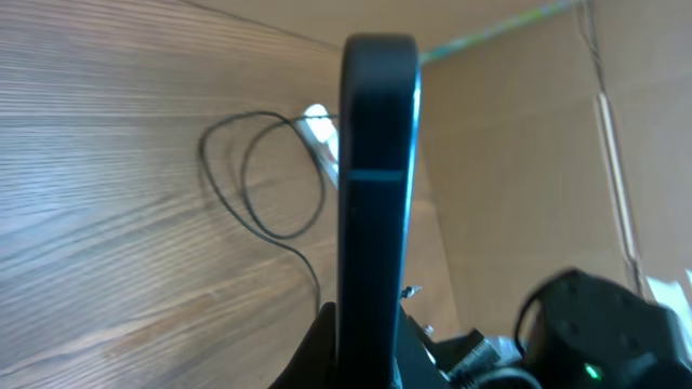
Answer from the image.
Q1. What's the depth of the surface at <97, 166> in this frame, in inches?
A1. Approximately 14.3 in.

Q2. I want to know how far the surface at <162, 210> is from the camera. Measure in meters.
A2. Approximately 0.408 m.

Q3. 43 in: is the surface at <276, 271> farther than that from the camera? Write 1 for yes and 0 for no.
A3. 0

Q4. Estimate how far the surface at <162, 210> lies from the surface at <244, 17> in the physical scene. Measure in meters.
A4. Approximately 0.338 m.

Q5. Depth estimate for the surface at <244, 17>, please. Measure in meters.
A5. Approximately 0.555 m.

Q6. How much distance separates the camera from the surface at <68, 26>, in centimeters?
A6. Approximately 36.3 cm.

